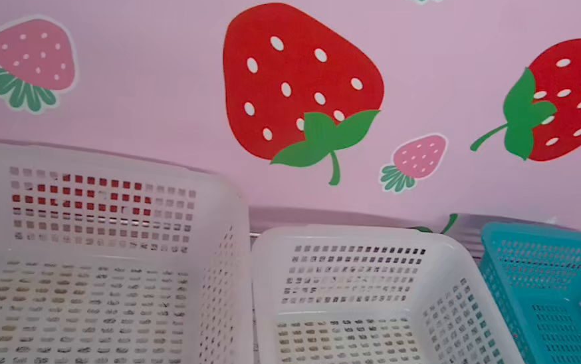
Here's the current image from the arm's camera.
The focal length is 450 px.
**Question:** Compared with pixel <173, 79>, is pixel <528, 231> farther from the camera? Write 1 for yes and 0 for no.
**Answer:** 1

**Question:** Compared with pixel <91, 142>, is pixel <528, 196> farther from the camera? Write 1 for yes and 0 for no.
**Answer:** 1

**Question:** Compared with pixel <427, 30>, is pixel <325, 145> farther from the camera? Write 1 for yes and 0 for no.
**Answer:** 1

